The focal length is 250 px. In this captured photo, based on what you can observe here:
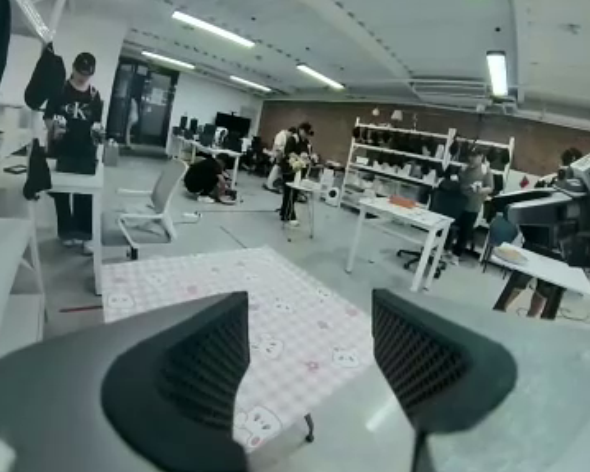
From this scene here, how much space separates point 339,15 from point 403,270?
9.555 feet

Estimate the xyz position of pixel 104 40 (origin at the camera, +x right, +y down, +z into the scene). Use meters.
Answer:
(-3.005, -2.716, 2.474)

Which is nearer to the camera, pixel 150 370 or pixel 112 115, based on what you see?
pixel 150 370

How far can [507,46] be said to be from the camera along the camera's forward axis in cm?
163.6

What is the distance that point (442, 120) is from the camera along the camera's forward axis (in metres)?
3.328

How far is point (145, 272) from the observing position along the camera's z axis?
31.40 inches

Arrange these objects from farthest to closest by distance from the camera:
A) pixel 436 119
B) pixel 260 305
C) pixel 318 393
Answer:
1. pixel 436 119
2. pixel 260 305
3. pixel 318 393

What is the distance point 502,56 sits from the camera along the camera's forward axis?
4.764 ft

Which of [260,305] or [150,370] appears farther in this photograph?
[260,305]

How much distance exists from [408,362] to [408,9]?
293.8 cm

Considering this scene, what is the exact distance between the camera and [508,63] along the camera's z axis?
1902mm

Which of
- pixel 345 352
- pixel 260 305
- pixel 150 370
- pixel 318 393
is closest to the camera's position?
pixel 150 370

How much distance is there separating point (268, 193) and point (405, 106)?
9.784ft

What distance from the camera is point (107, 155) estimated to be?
12.084 ft

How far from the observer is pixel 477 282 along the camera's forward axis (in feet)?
8.456

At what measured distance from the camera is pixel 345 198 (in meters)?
4.760

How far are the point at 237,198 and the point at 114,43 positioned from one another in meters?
3.218

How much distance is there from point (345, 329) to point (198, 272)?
20.99 inches

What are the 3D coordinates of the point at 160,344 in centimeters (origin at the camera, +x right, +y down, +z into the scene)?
(-3.7, 3.2, 6.6)

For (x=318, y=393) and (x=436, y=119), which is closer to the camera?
(x=318, y=393)

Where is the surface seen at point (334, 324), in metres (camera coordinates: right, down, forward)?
(0.119, 0.279, 0.783)

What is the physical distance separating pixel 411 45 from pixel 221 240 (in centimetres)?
328.7

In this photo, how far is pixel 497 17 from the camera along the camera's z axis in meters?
1.279
